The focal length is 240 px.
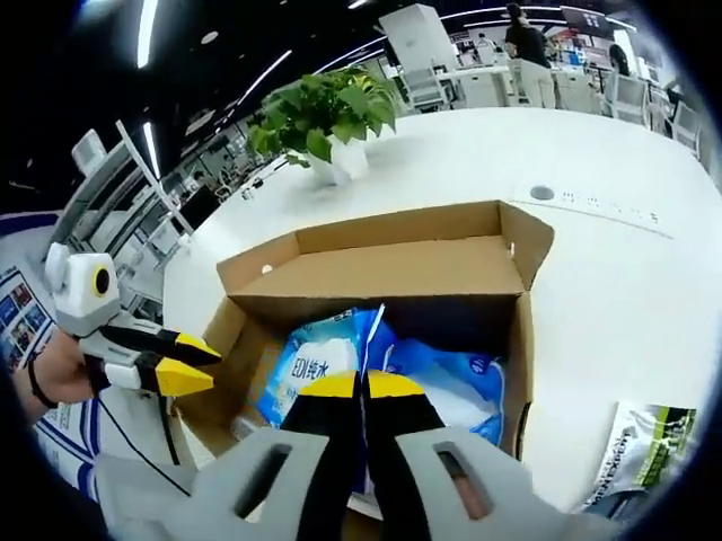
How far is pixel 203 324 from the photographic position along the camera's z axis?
0.414 metres

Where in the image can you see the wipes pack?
(320, 362)

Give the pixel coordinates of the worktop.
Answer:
(609, 260)

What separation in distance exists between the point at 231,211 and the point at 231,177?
4.970 metres

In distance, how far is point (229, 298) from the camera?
0.794 ft

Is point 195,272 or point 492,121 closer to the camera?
point 492,121

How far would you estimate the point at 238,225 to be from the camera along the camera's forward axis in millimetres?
756

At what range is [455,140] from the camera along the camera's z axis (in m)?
0.501

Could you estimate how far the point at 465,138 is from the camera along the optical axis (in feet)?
1.606

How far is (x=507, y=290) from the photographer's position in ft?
0.394

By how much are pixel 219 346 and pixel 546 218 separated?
422mm

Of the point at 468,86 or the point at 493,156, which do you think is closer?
the point at 493,156

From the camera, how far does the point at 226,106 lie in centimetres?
423.7

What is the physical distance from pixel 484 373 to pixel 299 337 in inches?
5.80

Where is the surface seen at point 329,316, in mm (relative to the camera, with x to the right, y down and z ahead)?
(-27, 41, 194)

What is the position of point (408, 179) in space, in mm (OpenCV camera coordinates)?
(93, -172, 443)

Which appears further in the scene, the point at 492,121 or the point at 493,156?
the point at 492,121

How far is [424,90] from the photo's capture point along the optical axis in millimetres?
2339

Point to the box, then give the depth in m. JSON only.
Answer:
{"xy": [384, 265], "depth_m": 0.222}

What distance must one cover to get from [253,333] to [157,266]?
2143 millimetres

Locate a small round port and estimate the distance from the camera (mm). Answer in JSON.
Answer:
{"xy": [543, 193], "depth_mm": 264}
